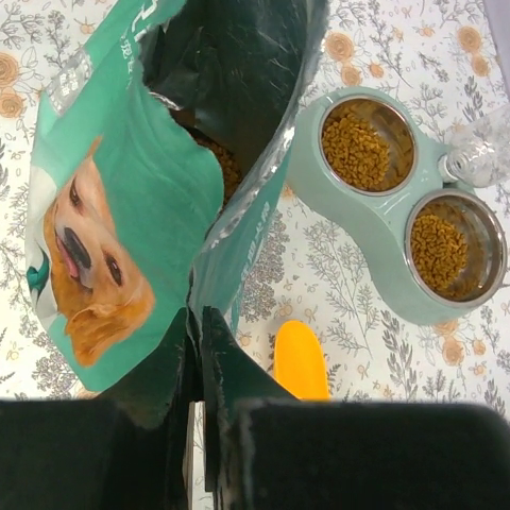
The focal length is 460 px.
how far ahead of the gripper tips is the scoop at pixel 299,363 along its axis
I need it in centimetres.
approximately 13.7 cm
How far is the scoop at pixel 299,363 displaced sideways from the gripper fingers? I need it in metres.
0.099 m right
